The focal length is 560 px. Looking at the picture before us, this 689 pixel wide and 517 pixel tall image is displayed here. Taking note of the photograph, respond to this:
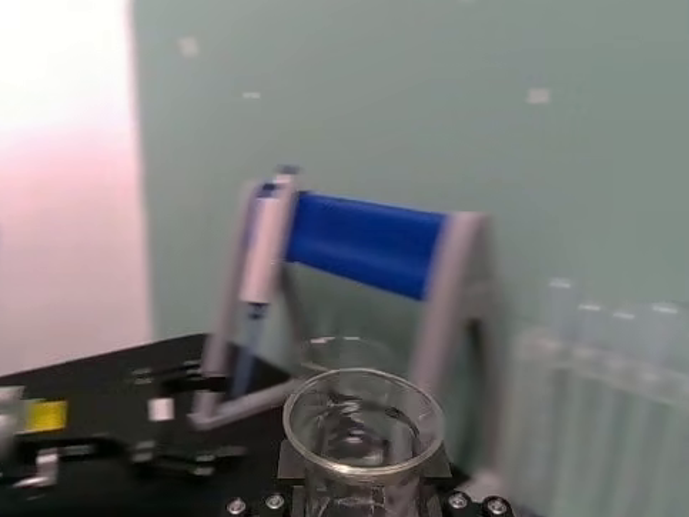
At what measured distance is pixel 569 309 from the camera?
39.3cm

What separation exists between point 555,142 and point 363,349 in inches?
10.70

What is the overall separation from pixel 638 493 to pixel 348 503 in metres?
0.371

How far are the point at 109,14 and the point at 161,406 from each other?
0.762 meters

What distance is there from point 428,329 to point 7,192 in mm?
788

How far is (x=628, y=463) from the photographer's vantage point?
0.418 metres

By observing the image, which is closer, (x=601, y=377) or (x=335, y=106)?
(x=601, y=377)

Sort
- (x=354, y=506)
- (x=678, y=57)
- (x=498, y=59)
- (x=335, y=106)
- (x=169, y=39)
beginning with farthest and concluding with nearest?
(x=169, y=39) > (x=335, y=106) > (x=498, y=59) > (x=678, y=57) > (x=354, y=506)

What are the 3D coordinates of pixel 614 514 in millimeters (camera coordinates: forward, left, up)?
(435, -212, -202)

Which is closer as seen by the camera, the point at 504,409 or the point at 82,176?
the point at 504,409

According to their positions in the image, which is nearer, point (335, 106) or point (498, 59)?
point (498, 59)

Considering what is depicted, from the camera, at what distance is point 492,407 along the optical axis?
18.93 inches

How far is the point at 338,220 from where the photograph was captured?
50.7 cm

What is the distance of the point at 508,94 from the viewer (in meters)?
0.467

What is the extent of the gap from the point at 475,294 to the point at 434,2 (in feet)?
0.891

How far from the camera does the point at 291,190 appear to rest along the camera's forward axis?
1.773 feet

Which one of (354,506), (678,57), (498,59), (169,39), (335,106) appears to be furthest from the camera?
(169,39)

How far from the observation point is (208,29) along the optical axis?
0.793m

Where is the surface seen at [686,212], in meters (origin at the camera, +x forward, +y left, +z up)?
(0.378, -0.229, 0.031)

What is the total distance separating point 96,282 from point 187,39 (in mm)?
459

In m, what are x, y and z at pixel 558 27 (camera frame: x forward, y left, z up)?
(0.429, -0.161, 0.173)

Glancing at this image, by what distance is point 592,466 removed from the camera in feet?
1.447

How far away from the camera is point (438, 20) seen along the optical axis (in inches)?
20.01
